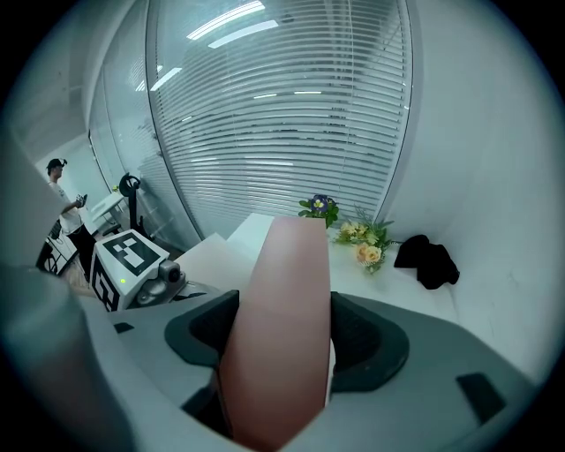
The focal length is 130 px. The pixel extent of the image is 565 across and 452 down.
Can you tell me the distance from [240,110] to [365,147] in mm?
421

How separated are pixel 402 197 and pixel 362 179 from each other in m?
0.138

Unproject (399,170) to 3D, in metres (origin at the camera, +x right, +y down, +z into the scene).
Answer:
(0.328, -0.160, 0.293)

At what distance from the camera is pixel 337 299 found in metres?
0.073

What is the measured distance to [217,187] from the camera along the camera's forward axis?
599 mm

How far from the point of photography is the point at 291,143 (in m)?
0.389

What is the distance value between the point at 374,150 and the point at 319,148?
171mm

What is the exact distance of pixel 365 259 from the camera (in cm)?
31.1

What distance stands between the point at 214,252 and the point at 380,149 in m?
0.562

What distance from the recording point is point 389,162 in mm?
325

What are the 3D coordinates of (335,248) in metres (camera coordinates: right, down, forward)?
(0.166, 0.070, 0.415)

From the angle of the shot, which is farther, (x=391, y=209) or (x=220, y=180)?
(x=220, y=180)

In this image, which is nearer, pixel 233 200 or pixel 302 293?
pixel 302 293

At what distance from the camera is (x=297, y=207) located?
20.75 inches

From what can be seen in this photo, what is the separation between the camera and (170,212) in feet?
3.050

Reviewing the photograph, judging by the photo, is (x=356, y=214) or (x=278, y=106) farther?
(x=356, y=214)

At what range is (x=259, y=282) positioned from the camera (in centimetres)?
8.8

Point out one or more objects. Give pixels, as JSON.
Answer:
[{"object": "tiny green light", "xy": [123, 281]}]
